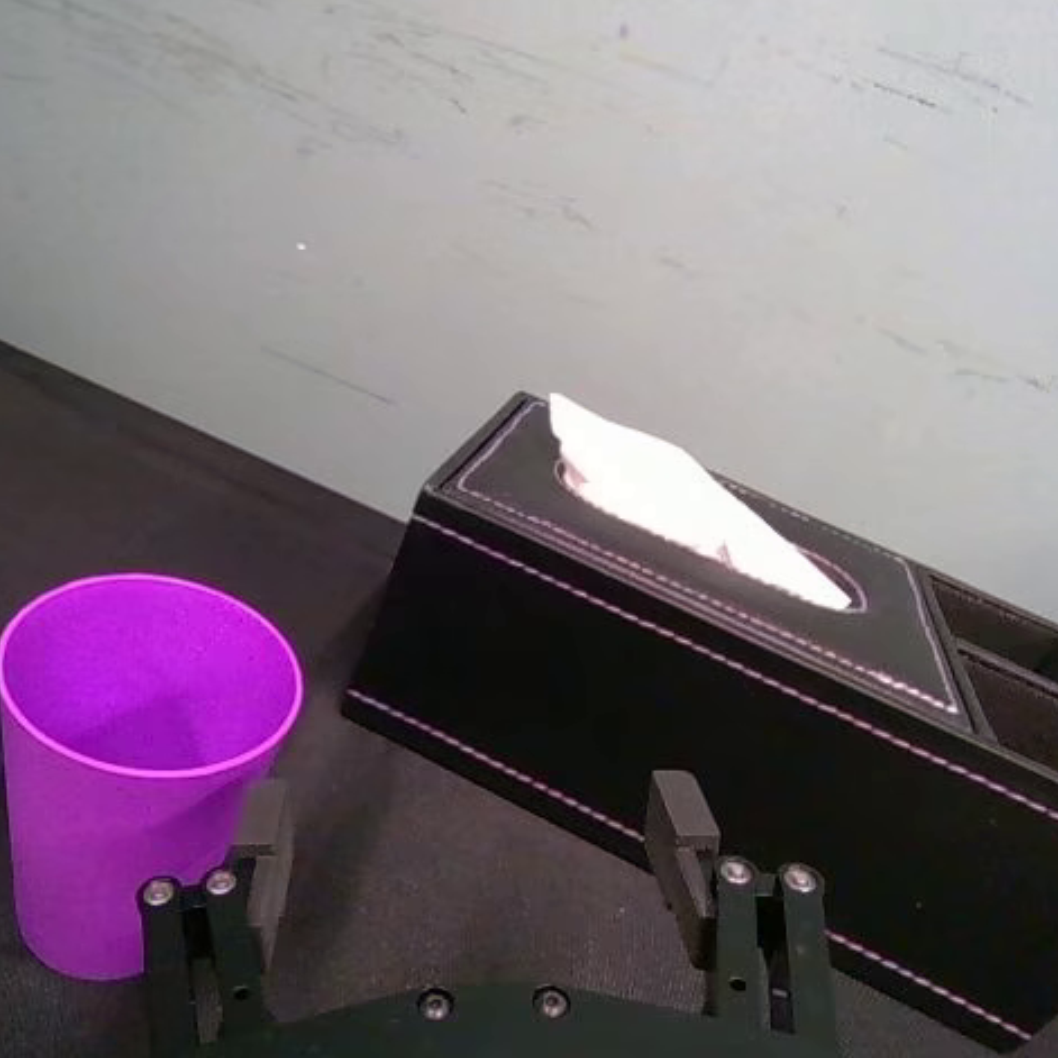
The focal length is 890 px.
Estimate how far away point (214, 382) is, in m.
0.749
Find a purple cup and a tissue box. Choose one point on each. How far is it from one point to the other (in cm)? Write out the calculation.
Purple cup: at (151, 692), depth ≈ 22.7 cm
Tissue box: at (915, 742), depth ≈ 24.6 cm
Offset across the image ≈ 20.8 cm
Depth offset = 24.6 − 22.7 = 1.9 cm
Distance = √(offset across the image² + depth offset²) = √(20.8² + 1.9²) = 20.9 cm
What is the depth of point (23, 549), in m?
0.338
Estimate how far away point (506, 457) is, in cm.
30.8
